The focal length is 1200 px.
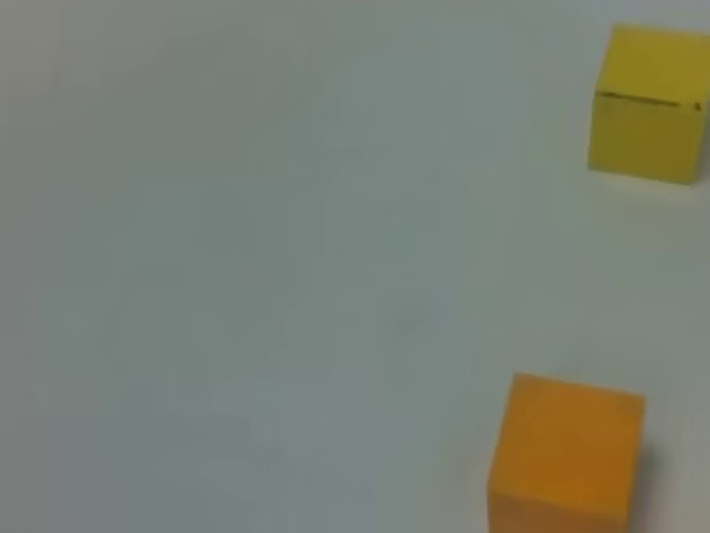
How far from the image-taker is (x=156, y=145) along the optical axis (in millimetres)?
493

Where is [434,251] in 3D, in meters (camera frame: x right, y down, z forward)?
(0.030, -0.006, 0.448)

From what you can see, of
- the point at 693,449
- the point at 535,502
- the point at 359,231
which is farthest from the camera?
the point at 359,231

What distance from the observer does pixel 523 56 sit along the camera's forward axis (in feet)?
1.676

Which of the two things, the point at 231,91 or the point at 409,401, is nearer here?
the point at 409,401

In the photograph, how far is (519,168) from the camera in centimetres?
47.1

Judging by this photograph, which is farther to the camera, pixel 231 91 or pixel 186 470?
pixel 231 91

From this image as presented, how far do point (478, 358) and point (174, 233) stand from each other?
0.423 ft

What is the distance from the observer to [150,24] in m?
0.540

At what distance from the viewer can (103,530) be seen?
0.388 meters

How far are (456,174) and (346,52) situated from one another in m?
0.086

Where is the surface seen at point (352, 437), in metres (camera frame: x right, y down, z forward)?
(-0.001, 0.057, 0.402)

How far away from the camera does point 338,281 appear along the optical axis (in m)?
0.443

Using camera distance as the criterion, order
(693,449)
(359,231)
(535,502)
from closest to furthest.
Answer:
(535,502) < (693,449) < (359,231)

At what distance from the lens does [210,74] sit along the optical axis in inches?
20.38

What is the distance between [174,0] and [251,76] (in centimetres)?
6.4

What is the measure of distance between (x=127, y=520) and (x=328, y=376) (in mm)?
82

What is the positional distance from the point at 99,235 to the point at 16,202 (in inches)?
1.58

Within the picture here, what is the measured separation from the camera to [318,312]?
435 mm

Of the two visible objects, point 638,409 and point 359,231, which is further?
point 359,231

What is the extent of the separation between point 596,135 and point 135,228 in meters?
0.180

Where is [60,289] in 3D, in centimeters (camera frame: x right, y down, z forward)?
(-11.0, 0.8, 45.0)

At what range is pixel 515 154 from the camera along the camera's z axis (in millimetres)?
476
